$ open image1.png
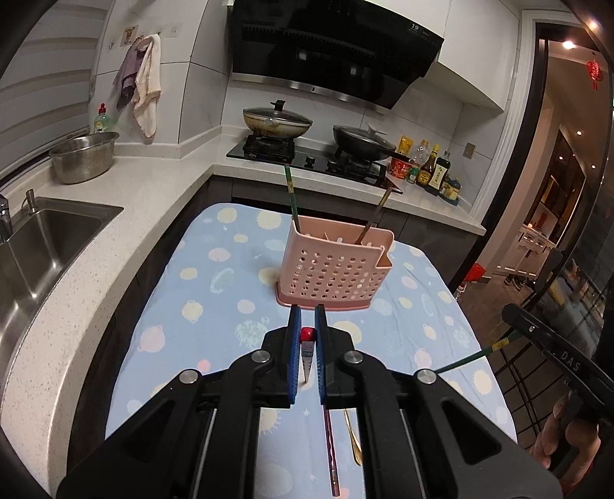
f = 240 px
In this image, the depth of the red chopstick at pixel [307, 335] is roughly 11.4 centimeters.
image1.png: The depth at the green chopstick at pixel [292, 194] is 32.8 centimeters.
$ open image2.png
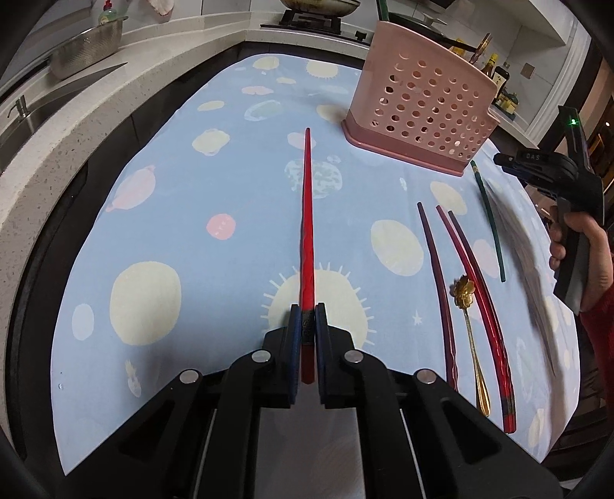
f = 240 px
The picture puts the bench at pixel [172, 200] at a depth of 14.9 centimeters.
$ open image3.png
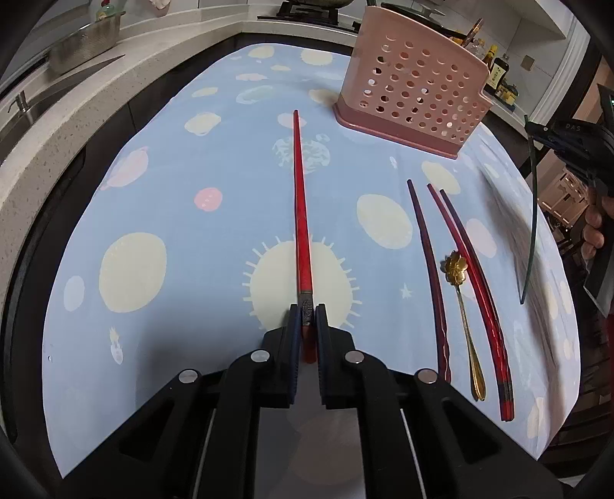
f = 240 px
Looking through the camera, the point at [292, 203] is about 16.1 centimeters away.
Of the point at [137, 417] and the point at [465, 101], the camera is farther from the point at [465, 101].
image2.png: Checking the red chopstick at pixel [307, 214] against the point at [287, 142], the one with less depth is the red chopstick at pixel [307, 214].
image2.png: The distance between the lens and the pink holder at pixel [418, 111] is 19.6 centimeters.
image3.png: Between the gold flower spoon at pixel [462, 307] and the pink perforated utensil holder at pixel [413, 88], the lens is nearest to the gold flower spoon.
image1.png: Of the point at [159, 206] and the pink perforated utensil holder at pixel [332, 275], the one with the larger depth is the point at [159, 206].
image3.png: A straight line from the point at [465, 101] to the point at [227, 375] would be 31.9 centimeters long.
